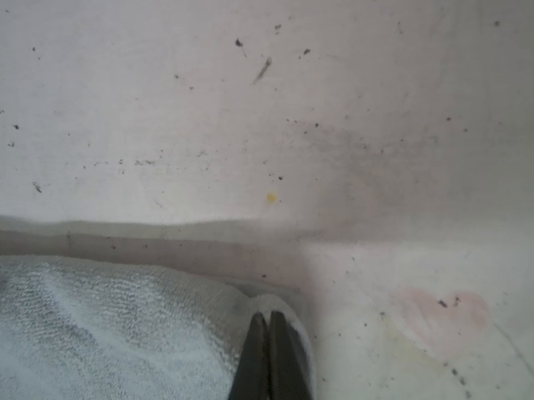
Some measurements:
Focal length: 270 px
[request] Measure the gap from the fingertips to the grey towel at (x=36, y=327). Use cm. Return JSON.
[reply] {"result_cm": 12.5}
